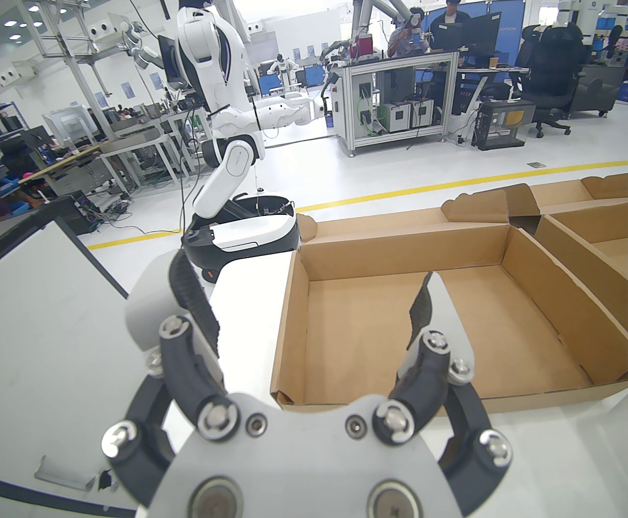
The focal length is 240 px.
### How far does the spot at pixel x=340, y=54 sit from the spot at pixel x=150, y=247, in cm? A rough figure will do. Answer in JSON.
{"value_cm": 333}

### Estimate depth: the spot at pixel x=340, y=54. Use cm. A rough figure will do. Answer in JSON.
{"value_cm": 295}

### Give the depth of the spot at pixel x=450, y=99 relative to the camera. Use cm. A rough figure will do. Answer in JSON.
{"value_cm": 254}

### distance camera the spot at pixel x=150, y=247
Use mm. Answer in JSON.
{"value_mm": 2118}

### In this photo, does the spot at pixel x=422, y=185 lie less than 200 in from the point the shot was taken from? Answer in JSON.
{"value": true}

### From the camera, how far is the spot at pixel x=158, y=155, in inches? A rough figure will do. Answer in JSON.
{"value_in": 140}

